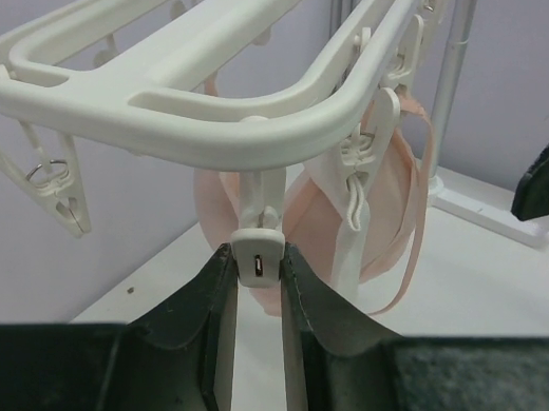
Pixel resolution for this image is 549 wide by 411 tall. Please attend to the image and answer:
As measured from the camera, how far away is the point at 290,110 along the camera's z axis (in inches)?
4.19

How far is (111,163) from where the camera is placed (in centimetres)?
47.5

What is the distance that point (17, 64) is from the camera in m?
0.129

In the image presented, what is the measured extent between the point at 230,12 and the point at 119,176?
1.235 ft

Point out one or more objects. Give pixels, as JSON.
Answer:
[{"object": "pale pink sock", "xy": [377, 213]}]

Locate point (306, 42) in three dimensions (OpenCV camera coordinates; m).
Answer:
(0.054, -0.274, 0.692)

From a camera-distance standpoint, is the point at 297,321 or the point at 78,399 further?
the point at 297,321

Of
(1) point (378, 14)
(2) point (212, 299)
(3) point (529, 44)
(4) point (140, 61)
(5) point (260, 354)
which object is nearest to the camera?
(2) point (212, 299)

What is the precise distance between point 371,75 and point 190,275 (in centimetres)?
48.1

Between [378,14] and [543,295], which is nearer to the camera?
[378,14]

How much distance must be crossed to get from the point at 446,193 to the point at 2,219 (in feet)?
1.934

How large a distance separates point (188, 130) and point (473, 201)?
62.1cm

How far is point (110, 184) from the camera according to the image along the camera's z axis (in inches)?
19.10

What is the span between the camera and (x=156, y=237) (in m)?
0.582

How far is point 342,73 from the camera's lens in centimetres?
12.7

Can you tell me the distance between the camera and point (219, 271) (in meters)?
0.113

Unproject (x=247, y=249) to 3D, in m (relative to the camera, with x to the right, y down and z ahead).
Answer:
(-0.008, 0.014, 0.128)

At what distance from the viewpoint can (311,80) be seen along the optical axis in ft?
0.376
